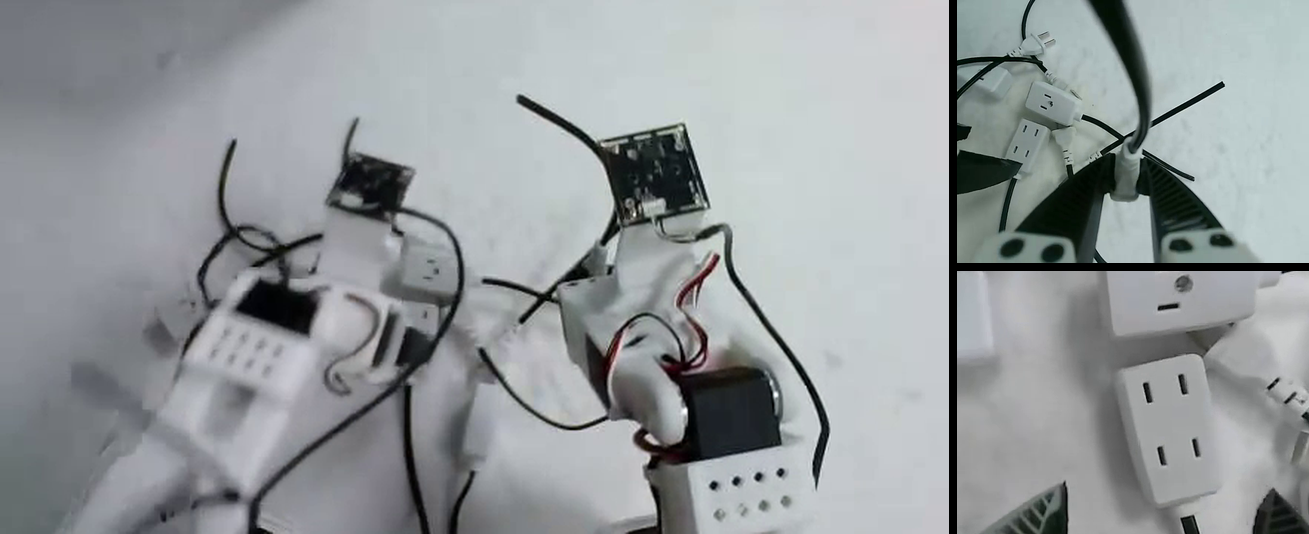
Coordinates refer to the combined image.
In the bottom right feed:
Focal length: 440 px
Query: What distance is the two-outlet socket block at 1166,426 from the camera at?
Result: About 13.2 centimetres.
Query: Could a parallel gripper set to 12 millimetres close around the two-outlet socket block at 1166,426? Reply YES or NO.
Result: NO.
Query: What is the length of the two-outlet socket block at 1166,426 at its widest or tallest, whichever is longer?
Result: About 4.5 centimetres.
